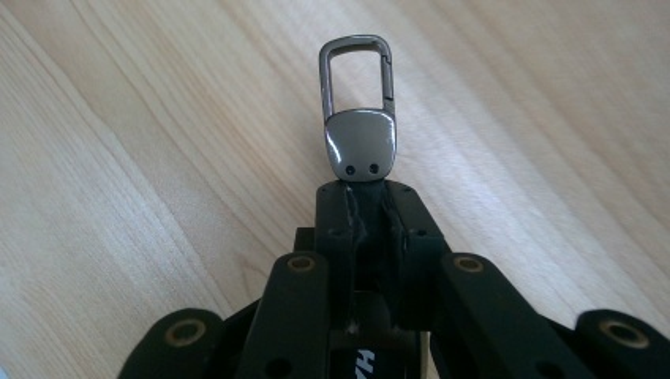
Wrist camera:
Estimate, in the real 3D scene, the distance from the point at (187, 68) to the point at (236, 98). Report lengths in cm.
2.4cm
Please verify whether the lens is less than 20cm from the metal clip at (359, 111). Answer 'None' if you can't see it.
yes
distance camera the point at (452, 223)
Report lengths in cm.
13.0cm
